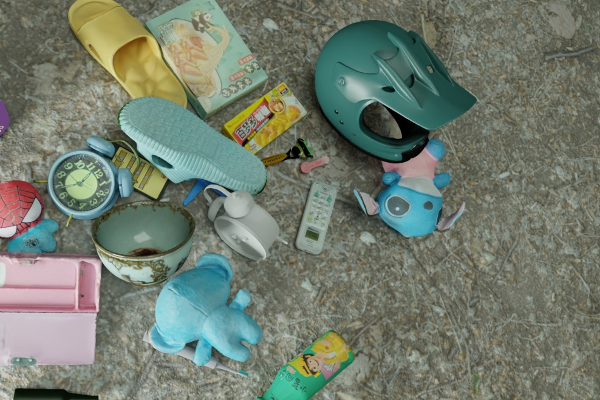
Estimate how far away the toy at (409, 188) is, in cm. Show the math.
Endpoints: (354, 194), (445, 150)
True span ≈ 19.0 cm
Span in the image = sqrt((445 - 354)^2 + (194 - 150)^2) = 101 px
Focal length ≈ 560 px
Depth = focal length * true span / span in the image = 560 * 19.0 / 101 = 105.3 cm
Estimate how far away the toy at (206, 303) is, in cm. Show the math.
Endpoints: (149, 333), (262, 333)
True span ≈ 18.2 cm
Span in the image = 262 - 149 = 113 px
Depth = focal length * true span / span in the image = 560 * 18.2 / 113 = 90.2 cm
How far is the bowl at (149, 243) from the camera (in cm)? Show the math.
Endpoints: (91, 233), (194, 233)
True span ≈ 16.3 cm
Span in the image = 194 - 91 = 103 px
Depth = focal length * true span / span in the image = 560 * 16.3 / 103 = 88.6 cm
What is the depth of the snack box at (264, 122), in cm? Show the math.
Endpoints: (231, 139), (292, 92)
True span ≈ 14.3 cm
Span in the image = sqrt((292 - 231)^2 + (139 - 92)^2) = 77 px
Depth = focal length * true span / span in the image = 560 * 14.3 / 77 = 104.0 cm
